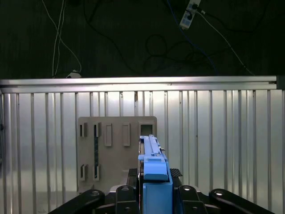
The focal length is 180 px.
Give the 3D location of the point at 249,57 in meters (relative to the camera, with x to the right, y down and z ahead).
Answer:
(0.818, -0.387, 1.323)

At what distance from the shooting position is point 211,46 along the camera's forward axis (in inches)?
51.79

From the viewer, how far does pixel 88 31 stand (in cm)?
132.2

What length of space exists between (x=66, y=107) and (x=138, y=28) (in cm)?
104.7

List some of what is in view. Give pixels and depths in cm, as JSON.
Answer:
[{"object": "grey fixture", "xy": [116, 154], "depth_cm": 46.4}, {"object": "disk", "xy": [154, 165], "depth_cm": 13.0}]

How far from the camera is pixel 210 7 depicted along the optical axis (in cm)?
130.7

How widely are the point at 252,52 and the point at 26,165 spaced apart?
154.6 centimetres

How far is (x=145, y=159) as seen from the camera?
143mm

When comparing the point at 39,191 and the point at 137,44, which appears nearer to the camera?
the point at 39,191

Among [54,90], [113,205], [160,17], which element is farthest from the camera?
[160,17]

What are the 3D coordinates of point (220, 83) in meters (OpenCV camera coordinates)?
(0.213, -0.069, 0.474)

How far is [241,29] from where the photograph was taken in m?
1.32

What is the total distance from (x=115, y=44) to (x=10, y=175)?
109.0 centimetres

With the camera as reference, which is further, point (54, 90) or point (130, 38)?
point (130, 38)

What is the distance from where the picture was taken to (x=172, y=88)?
1.553 ft

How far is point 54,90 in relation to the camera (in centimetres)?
47.1

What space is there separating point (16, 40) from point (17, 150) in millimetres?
1230

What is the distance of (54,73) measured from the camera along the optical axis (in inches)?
52.51
